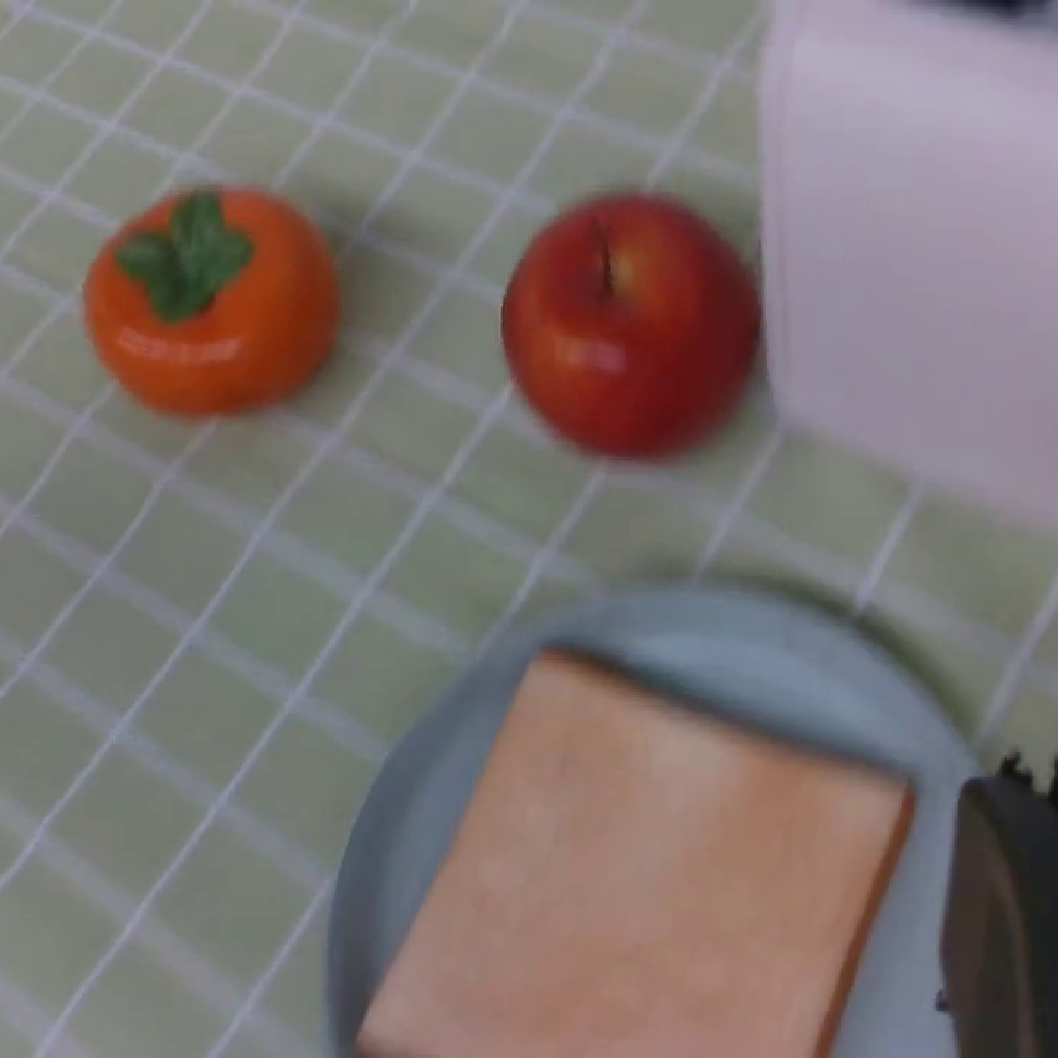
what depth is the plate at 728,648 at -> From the viewpoint of this photo, the plate at 728,648 is 40.7 cm away.
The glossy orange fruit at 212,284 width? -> The glossy orange fruit at 212,284 is approximately 9.1 cm in width.
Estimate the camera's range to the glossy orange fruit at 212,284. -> The distance from the camera to the glossy orange fruit at 212,284 is 46.9 cm.
